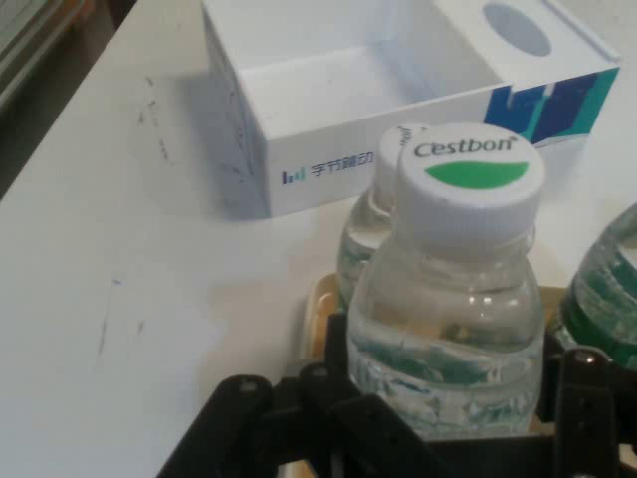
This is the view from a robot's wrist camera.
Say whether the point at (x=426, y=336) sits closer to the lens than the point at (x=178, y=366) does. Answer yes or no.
yes
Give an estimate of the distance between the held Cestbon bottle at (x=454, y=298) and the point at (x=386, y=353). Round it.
2 centimetres
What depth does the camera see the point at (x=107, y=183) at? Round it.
49 centimetres
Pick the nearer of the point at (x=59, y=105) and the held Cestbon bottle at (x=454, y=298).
the held Cestbon bottle at (x=454, y=298)
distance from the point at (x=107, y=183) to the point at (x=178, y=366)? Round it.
18 centimetres
